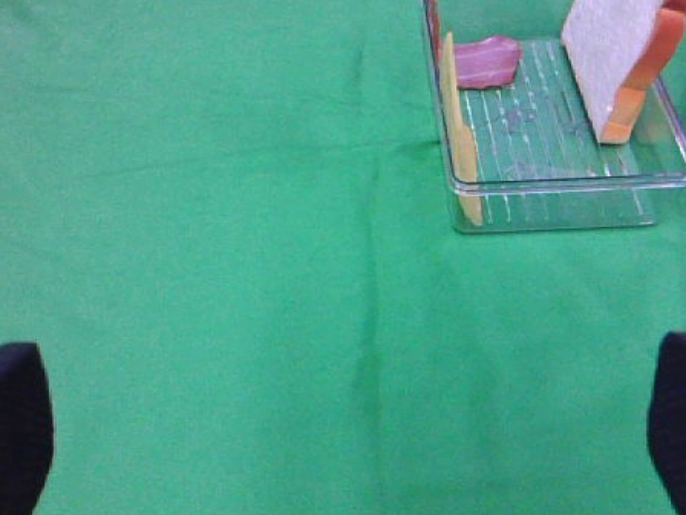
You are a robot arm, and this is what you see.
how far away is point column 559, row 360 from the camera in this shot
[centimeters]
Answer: 39.3 cm
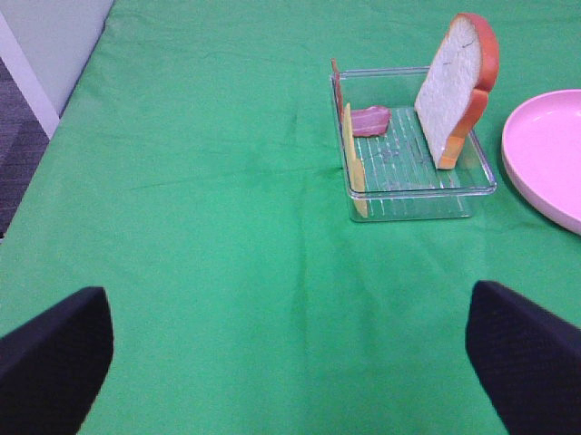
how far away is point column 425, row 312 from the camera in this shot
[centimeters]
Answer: 37.9 cm
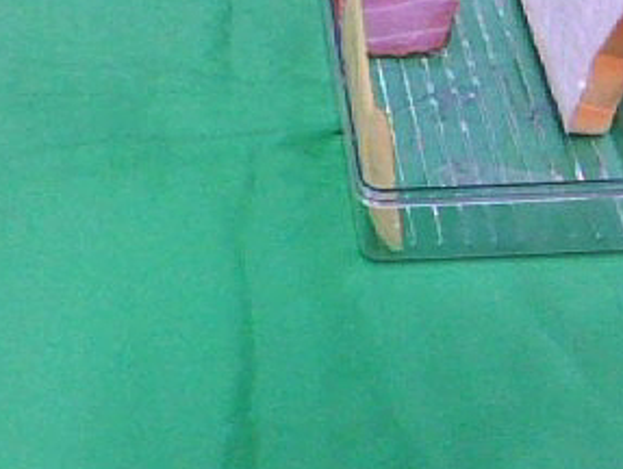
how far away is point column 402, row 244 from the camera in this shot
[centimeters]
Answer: 43.6 cm
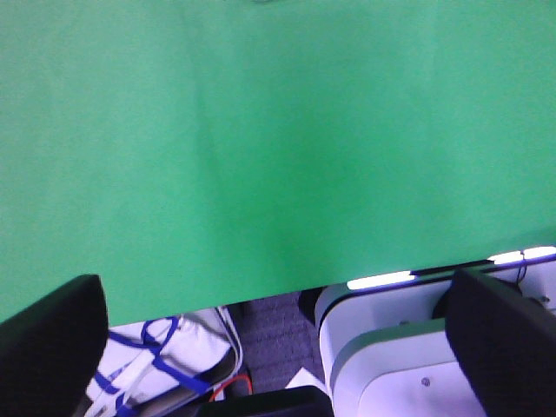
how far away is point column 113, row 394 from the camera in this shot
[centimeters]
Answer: 67.6 cm
